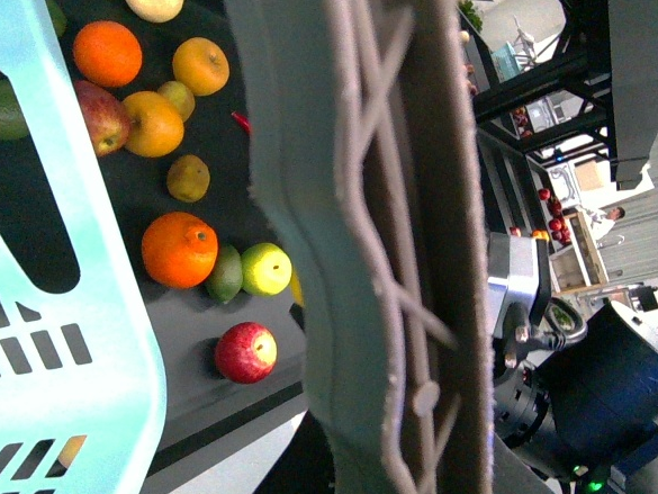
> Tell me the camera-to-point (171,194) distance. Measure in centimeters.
60.0 centimeters.
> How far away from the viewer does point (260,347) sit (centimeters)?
56.5 centimeters.
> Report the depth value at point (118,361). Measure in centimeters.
22.2 centimeters.
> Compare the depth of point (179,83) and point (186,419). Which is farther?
Point (179,83).
